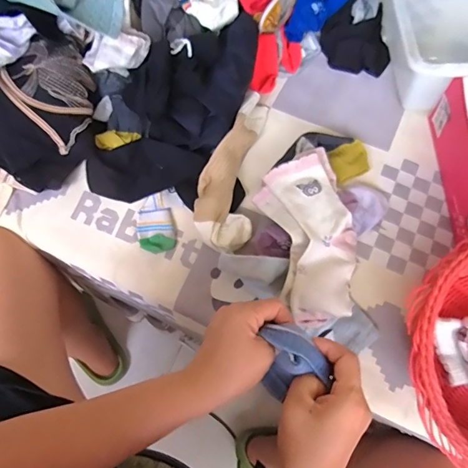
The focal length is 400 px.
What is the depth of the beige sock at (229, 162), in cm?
56.8
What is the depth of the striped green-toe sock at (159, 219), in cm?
56.0
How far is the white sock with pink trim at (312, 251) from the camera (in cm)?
53.0
